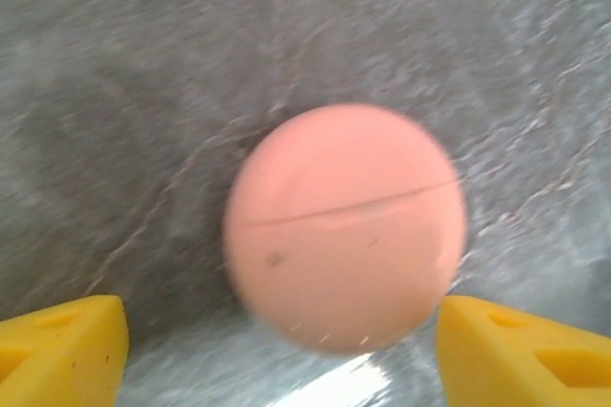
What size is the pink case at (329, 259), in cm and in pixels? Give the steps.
Physical span ~ 4.7 cm
Endpoints: (290, 338), (400, 116)
Apparent span = sqrt((400 - 290)**2 + (338 - 116)**2) = 248 px
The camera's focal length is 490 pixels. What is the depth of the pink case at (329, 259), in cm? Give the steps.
Depth = focal length * physical span / apparent span = 490 * 4.7 / 248 = 9.3 cm
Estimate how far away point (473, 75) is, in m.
0.12
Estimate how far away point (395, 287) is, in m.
0.09
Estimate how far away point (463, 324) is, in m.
0.08
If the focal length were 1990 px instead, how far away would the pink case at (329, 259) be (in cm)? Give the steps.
Depth = focal length * physical span / apparent span = 1990 * 4.7 / 248 = 37.7 cm
